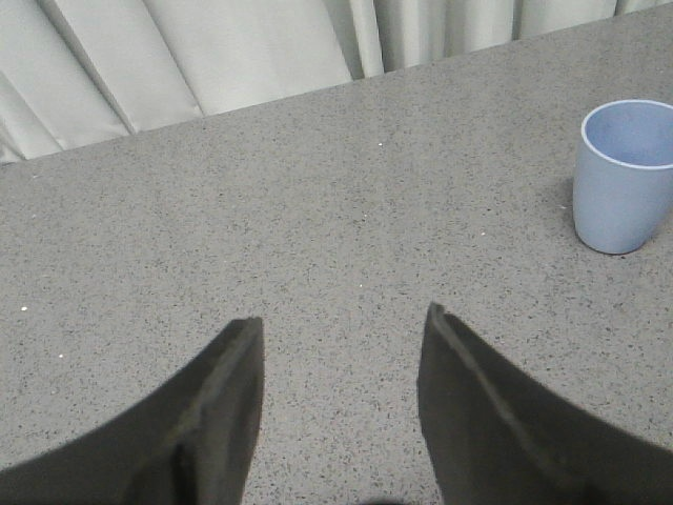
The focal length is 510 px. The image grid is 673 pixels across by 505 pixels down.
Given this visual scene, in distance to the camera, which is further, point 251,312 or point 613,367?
point 251,312

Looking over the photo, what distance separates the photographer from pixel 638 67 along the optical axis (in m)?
0.586

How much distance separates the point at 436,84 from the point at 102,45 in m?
0.382

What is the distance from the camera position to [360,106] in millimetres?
624

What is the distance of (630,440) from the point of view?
7.0cm

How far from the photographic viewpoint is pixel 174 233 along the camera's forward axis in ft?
1.723

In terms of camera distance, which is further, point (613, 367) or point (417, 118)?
point (417, 118)

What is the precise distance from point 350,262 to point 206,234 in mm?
155

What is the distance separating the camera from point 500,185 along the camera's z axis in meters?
0.498

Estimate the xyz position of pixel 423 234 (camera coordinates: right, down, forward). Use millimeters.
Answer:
(78, 5, 471)

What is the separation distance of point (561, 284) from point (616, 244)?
5.3cm

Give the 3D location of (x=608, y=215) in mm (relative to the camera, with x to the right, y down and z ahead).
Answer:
(201, -10, 385)

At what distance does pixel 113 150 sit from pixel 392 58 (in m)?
0.377

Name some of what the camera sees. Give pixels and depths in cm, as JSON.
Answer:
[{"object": "blue cup", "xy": [623, 174], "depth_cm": 34.7}]

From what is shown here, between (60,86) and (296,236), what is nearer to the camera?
(296,236)

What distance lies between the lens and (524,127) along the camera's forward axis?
1.803ft

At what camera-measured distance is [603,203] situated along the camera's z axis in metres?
0.380

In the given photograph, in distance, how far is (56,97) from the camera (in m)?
0.604
